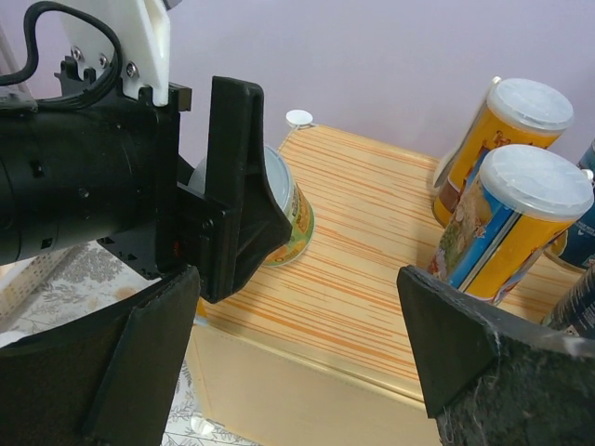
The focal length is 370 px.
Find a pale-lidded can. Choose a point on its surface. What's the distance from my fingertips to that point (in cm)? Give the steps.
Where the fingertips would meet: at (299, 272), depth ≈ 14.9 cm
Pale-lidded can: at (525, 194), depth ≈ 21.4 cm
Ahead = object depth − fingertip depth = 21.4 − 14.9 = 6.5 cm
Right of the fingertips ≈ 13.4 cm
Down from the fingertips ≈ -3.8 cm
Total distance = √(ahead² + right² + down²) = √(6.5² + 13.4² + (-3.8)²) = 15.4 cm
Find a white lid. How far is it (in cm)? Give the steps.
Position in the image: (525, 102)
Edge pixels: (490, 92), (572, 119)
Size in the image = √((572 − 490)² + (119 − 92)²) = 86 px
Actual size ≈ 6.6 cm
Distance = focal length × actual size / size in the image = 370 × 6.6 / 86 = 28.4 cm
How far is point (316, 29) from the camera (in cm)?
51.1
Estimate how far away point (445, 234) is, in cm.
29.2
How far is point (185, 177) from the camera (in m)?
0.246
